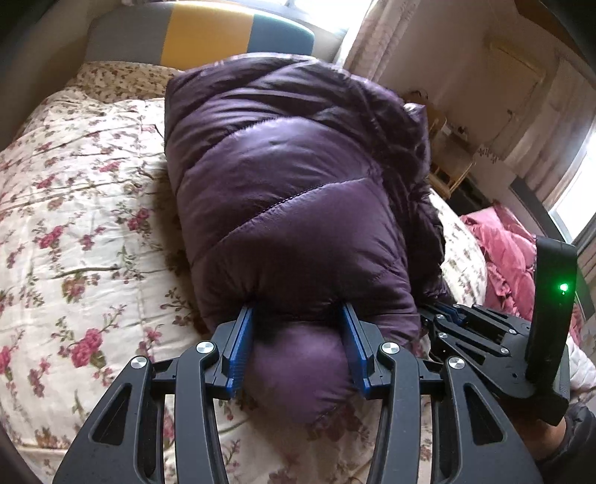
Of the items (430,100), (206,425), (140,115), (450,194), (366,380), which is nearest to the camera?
(206,425)

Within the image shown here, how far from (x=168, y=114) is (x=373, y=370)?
0.249 meters

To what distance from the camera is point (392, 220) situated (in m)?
0.138

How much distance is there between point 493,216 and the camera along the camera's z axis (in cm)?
110.9

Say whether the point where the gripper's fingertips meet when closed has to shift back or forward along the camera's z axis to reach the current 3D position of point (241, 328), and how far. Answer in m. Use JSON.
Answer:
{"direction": "back", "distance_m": 0.037}

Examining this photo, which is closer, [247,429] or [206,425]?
[206,425]

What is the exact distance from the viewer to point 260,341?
10.9cm

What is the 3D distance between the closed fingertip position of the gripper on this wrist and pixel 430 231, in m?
0.119

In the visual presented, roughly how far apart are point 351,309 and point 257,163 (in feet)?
0.291

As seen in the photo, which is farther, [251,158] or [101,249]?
[101,249]

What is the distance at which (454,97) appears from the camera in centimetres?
180.5

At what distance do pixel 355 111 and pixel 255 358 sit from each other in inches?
6.88

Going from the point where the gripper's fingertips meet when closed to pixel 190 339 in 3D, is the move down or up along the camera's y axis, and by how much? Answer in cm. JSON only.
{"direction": "down", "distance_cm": 2.4}

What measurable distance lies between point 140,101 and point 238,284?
0.679 meters

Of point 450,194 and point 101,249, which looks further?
point 450,194

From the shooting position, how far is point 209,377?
0.066 meters

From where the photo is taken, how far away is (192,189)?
125mm

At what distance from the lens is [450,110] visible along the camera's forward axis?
1924mm

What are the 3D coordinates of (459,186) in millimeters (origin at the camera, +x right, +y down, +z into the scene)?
(1701, -660, 1918)

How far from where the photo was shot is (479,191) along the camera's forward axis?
1.823m

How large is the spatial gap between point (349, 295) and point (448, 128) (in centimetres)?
223.6

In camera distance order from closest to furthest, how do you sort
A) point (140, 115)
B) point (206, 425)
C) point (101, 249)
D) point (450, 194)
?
point (206, 425), point (101, 249), point (140, 115), point (450, 194)

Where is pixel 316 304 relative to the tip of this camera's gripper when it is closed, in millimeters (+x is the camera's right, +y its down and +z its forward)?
(10, -7, -17)

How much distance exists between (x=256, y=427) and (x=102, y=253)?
172mm

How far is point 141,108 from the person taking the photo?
0.405 m

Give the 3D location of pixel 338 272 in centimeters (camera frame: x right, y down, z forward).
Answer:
(2.0, 1.1, 11.1)

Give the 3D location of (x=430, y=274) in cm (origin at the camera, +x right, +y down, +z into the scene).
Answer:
(11.3, 2.1, 17.3)
